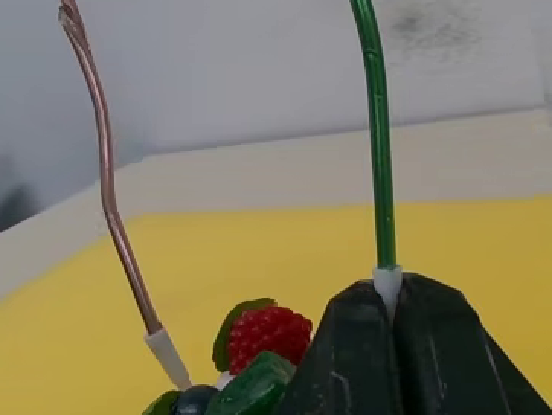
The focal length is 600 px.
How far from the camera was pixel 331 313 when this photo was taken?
8.1 cm

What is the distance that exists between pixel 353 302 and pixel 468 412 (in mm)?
24

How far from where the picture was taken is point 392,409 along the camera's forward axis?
0.06 meters

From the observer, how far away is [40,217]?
2.441 ft

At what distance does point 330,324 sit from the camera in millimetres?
79

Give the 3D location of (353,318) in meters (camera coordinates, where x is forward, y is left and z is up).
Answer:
(0.078, -0.010, -0.015)

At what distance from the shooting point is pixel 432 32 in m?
0.64

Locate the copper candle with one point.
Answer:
(102, 130)

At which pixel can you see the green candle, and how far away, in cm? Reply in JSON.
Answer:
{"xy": [368, 38], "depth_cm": 9.5}

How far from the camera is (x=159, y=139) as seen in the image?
90.8cm

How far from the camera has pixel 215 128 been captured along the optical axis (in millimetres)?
849

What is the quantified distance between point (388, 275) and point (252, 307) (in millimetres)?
56

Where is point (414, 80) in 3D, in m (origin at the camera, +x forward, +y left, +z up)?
(0.667, -0.156, 0.143)

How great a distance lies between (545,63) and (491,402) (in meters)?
0.55

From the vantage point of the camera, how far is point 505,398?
6.4 cm
